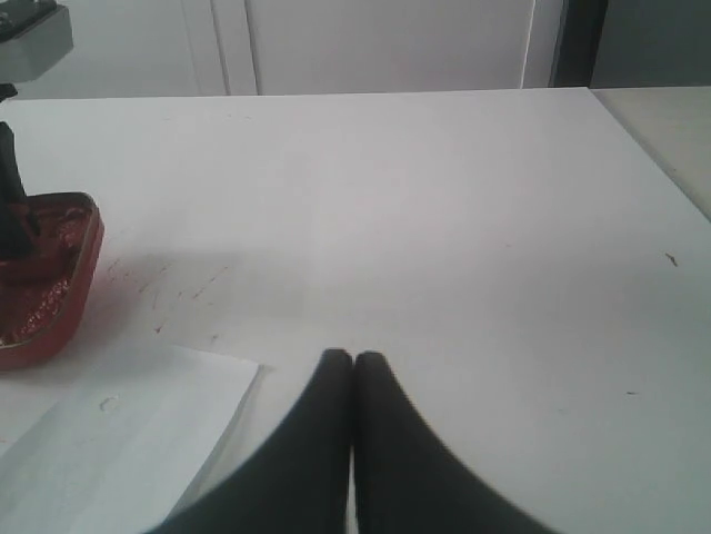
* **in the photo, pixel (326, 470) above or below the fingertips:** Below.
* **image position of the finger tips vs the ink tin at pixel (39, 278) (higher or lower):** Lower.
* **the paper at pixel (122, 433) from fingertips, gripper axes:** Left: 13 centimeters, down: 14 centimeters and forward: 16 centimeters.
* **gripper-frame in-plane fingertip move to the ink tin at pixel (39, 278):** Left: 22 centimeters and down: 9 centimeters.
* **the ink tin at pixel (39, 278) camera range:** 39 centimeters.
